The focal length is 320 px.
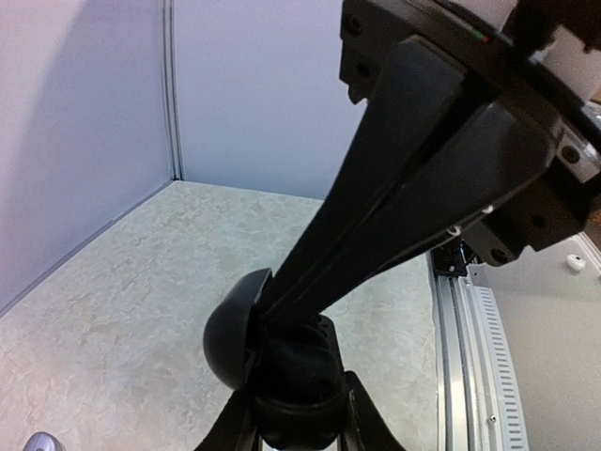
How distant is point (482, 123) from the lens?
0.061 m

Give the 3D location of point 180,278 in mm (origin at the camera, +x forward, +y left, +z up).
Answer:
(533, 206, -101)

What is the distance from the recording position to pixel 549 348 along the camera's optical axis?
385mm

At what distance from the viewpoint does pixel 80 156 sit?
0.586m

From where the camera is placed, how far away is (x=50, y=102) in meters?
0.473

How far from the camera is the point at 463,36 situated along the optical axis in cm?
6.8

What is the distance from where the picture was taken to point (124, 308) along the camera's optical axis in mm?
455

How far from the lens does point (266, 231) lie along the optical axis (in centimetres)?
68.1

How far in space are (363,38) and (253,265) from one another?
1.709ft

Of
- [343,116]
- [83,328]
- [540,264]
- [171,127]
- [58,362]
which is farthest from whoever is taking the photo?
[171,127]

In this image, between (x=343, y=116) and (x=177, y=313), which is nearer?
(x=177, y=313)

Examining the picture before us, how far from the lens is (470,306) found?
1.585 feet

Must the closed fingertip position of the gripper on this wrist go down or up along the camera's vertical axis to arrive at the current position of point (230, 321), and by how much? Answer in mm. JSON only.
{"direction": "up", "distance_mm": 28}

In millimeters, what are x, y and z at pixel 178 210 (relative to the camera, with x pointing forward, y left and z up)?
(746, 291, 25)

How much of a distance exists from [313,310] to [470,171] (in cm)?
4.8

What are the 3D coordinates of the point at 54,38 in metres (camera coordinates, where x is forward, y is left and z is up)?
(0.434, 0.481, 0.360)

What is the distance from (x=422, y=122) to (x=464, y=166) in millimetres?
14

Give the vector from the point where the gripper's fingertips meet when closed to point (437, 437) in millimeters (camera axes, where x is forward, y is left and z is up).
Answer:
(198, -163, -200)

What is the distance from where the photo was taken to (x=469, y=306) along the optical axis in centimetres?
48.3

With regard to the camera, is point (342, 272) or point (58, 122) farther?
point (58, 122)

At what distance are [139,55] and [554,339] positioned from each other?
3.621 feet

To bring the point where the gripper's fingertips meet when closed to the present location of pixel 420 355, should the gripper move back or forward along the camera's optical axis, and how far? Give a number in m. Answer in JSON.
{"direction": "forward", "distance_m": 0.310}

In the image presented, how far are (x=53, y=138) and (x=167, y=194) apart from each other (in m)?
0.368

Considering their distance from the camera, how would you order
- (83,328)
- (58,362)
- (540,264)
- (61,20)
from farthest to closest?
(540,264), (61,20), (83,328), (58,362)

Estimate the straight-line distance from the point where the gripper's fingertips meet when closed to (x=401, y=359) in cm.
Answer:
36.4

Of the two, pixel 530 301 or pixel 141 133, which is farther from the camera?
pixel 141 133

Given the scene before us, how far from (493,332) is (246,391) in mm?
499
